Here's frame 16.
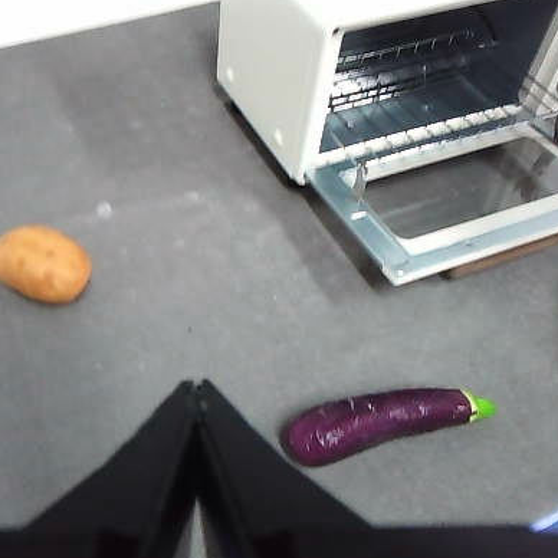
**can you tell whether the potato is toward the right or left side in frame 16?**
Left

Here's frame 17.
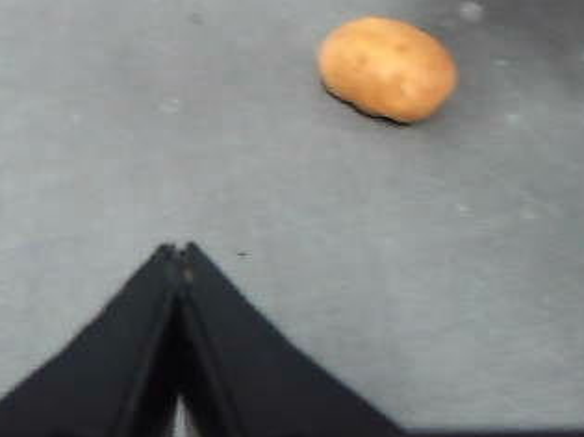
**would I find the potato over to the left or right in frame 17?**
Right

